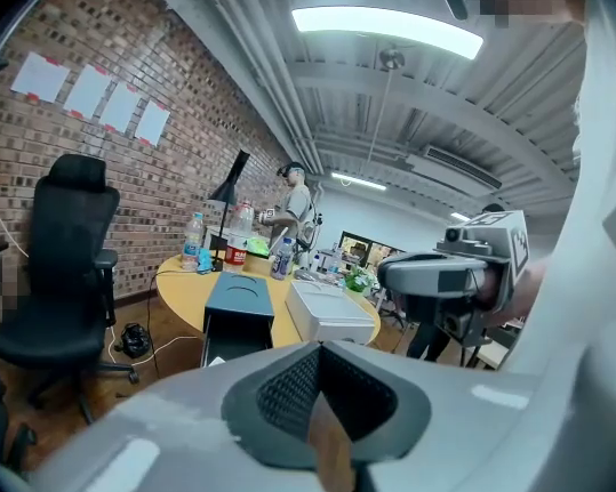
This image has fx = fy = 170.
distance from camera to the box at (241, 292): 0.44m
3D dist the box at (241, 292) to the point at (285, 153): 3.23m
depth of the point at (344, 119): 2.35m
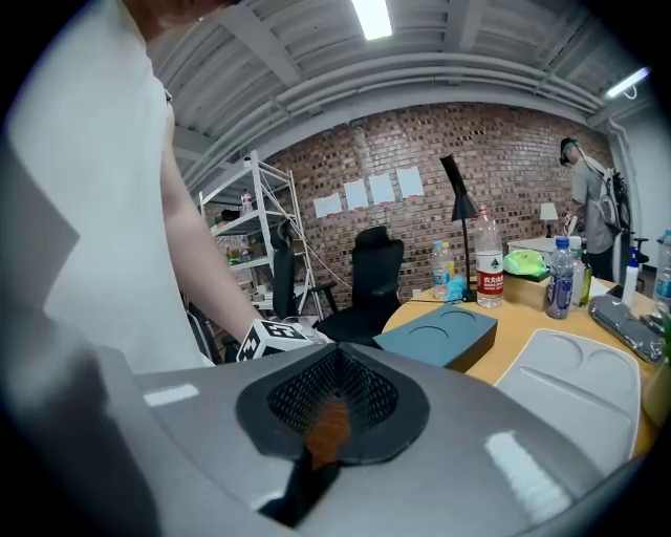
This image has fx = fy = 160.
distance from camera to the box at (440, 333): 0.29m
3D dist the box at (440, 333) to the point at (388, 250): 1.01m
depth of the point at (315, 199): 1.69m
